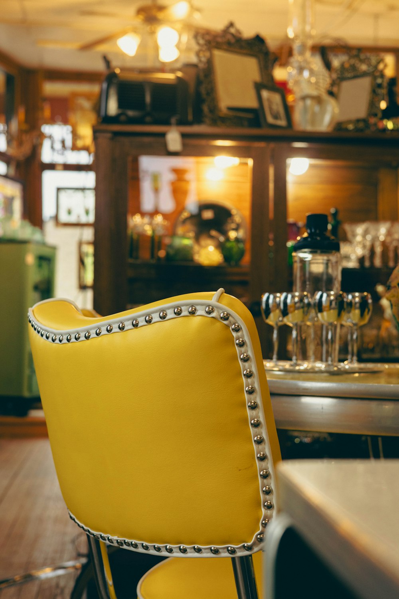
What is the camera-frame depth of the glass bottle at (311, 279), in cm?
138.5
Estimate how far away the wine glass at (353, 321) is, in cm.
117.2
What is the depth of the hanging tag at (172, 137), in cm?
233.0
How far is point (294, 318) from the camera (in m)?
1.144
